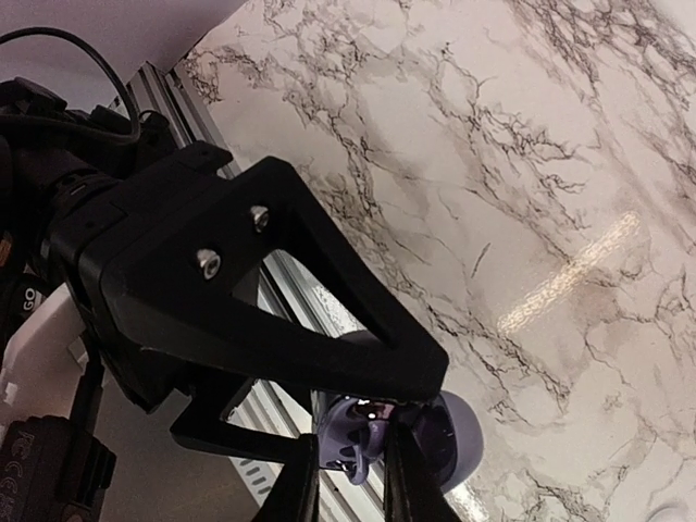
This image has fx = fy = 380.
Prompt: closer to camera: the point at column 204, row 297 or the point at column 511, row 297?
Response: the point at column 204, row 297

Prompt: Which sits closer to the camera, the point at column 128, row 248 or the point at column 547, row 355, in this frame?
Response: the point at column 128, row 248

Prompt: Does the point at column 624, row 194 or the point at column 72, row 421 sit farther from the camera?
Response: the point at column 624, row 194

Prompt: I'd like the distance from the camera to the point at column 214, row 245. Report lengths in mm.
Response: 85 mm

